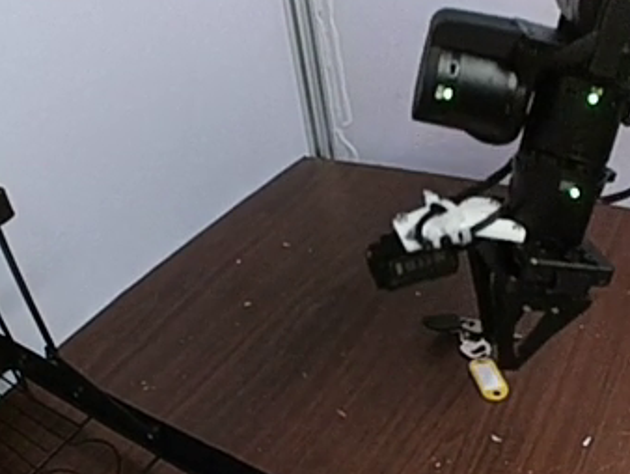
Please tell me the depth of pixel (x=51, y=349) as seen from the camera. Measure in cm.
The z-distance from the camera to pixel (x=51, y=349) is 45.6 cm.
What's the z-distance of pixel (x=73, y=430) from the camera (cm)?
The depth of pixel (x=73, y=430) is 49.5 cm.
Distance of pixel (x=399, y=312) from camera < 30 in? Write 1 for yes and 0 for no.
1
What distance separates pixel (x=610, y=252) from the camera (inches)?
Seen from the camera, pixel (x=610, y=252) lies at a depth of 24.0 in.
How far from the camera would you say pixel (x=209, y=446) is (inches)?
In camera coordinates, pixel (x=209, y=446) has a depth of 15.3 in.
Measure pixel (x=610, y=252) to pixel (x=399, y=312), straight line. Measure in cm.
As the crow flies, pixel (x=610, y=252) to pixel (x=399, y=312) is 23.9 cm.
